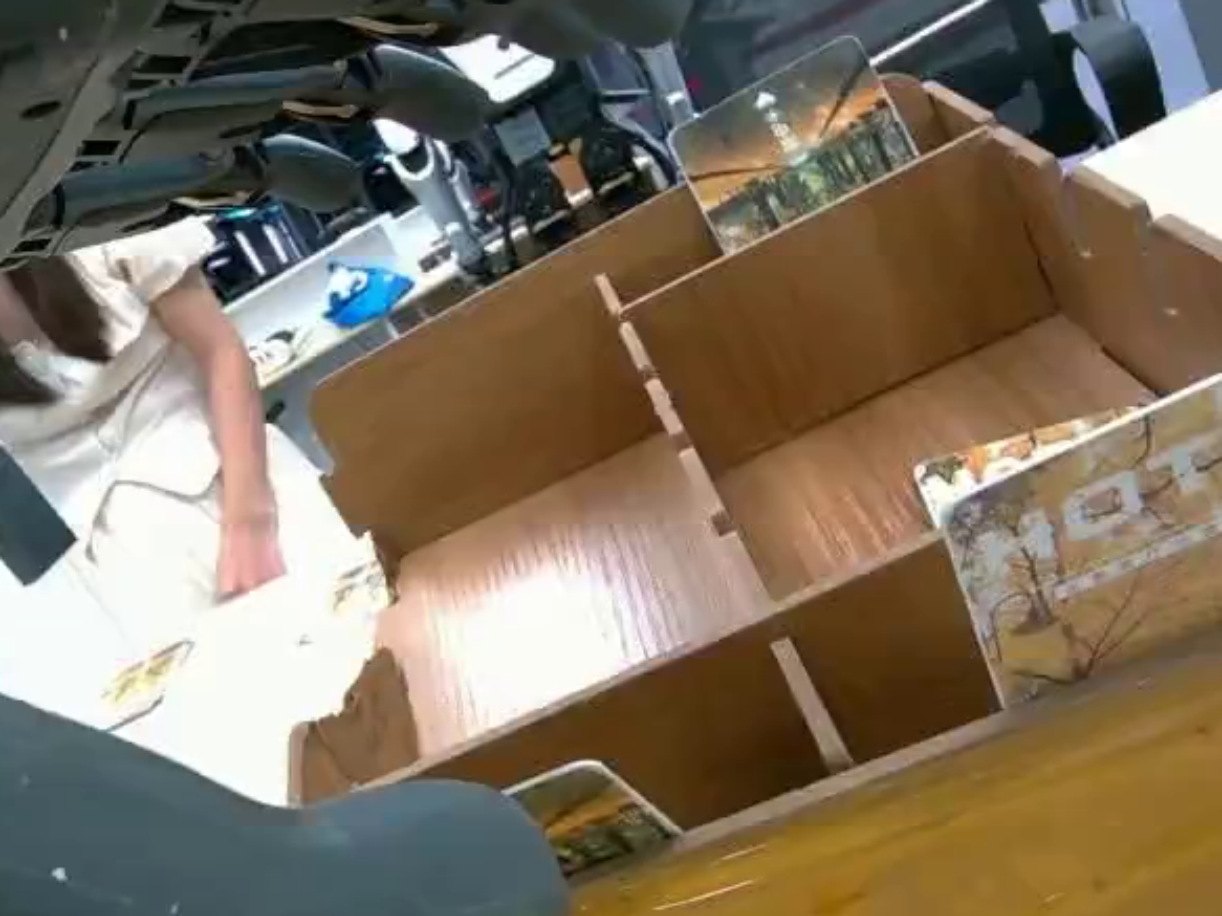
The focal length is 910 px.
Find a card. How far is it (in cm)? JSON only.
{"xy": [803, 137], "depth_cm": 23.3}
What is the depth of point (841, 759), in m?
0.134
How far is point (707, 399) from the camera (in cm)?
23.5
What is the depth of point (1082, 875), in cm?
12.7
